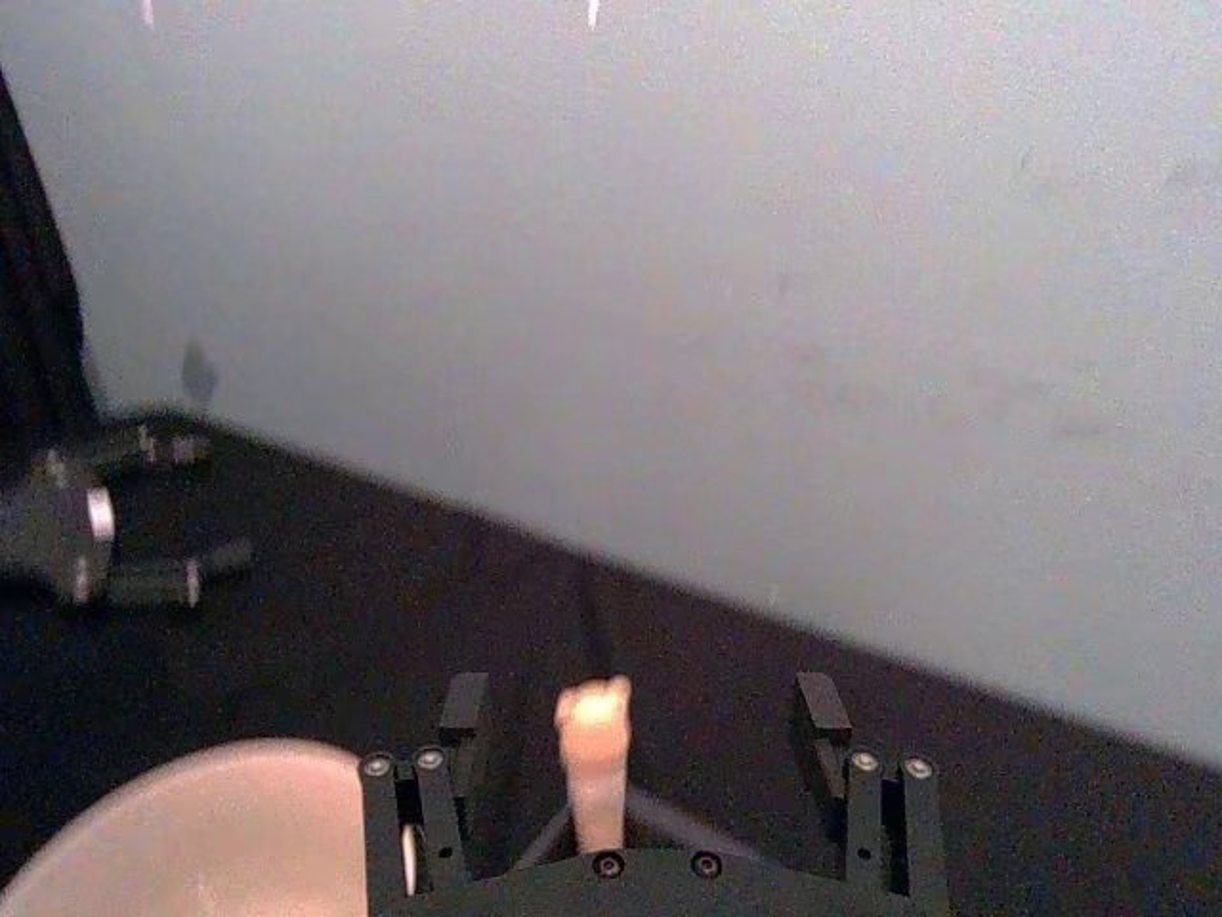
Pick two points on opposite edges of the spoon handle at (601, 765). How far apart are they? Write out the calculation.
True span: about 1.7 cm
Endpoints: (562, 765), (627, 765)
Apparent span = 627 - 562 = 65 px
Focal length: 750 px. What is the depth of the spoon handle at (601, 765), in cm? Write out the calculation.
Distance = focal length * true span / apparent span = 750 * 1.7 / 65 = 19.6 cm
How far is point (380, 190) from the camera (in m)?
0.556
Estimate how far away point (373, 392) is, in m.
0.644
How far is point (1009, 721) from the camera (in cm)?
41.6
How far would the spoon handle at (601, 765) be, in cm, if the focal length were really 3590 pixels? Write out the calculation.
Distance = focal length * true span / apparent span = 3590 * 1.7 / 65 = 93.9 cm
